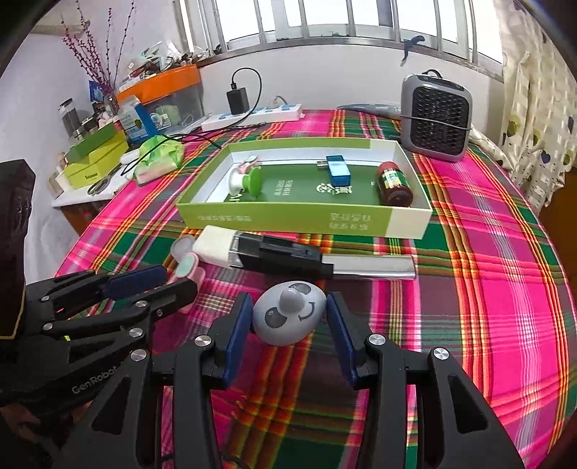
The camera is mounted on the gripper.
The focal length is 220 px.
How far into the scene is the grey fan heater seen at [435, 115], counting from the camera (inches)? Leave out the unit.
8.9
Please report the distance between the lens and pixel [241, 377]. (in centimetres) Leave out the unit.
12.2
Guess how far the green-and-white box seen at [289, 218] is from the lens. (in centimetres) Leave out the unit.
18.9
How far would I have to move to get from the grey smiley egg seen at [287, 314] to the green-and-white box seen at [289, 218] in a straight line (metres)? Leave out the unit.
0.097
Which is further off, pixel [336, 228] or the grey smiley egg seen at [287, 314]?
pixel [336, 228]
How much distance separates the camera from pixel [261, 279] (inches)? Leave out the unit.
6.8
